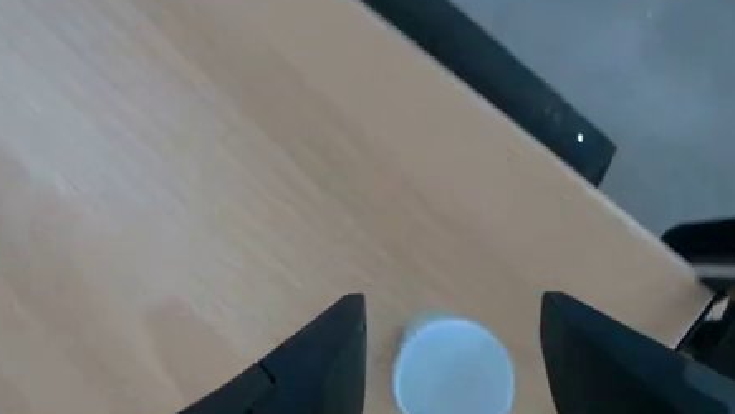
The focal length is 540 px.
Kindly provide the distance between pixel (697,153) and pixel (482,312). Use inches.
46.9
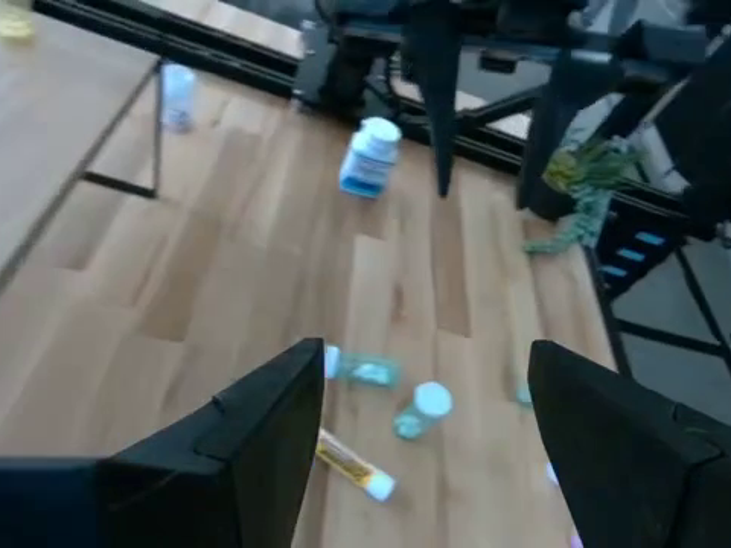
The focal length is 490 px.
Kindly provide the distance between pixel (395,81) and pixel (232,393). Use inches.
26.8
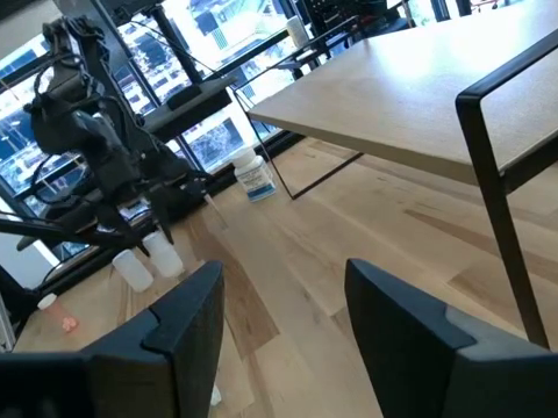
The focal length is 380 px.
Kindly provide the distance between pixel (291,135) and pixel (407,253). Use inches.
18.8
